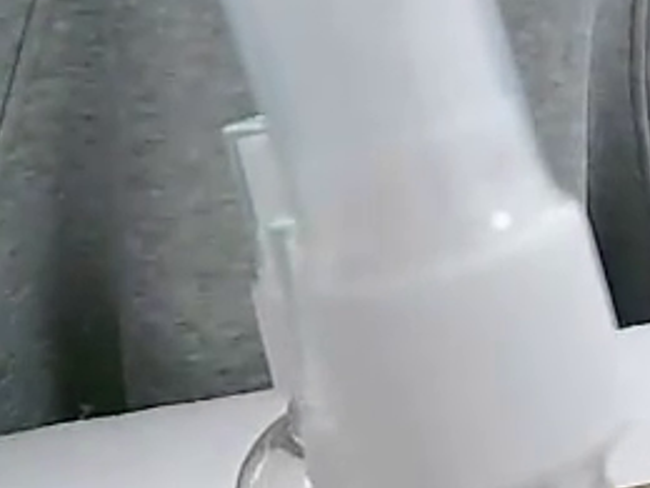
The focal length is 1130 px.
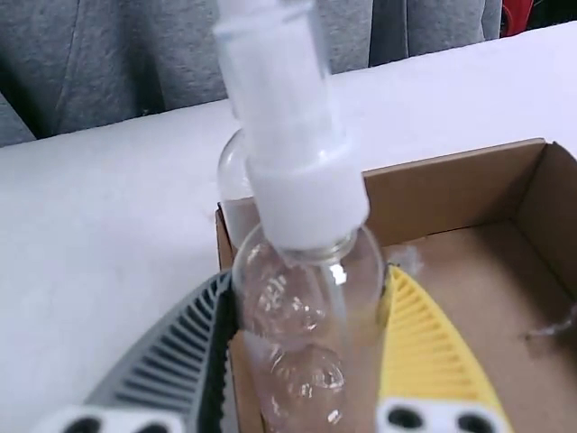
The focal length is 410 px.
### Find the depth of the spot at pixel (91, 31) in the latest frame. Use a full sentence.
The spot at pixel (91, 31) in the latest frame has a depth from the camera of 0.28 metres.

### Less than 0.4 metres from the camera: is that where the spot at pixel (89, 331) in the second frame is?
yes

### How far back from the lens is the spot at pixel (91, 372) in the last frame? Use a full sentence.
The camera's distance to the spot at pixel (91, 372) in the last frame comes out to 0.18 metres.

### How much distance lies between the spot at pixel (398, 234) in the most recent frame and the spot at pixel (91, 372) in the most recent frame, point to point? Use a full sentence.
The distance from the spot at pixel (398, 234) in the most recent frame to the spot at pixel (91, 372) in the most recent frame is 0.16 metres.

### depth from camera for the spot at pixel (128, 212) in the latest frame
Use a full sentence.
From the lens, the spot at pixel (128, 212) in the latest frame is about 0.25 metres away.

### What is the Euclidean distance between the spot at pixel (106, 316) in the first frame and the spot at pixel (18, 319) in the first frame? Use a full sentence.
distance from the spot at pixel (106, 316) in the first frame to the spot at pixel (18, 319) in the first frame is roughly 0.03 metres

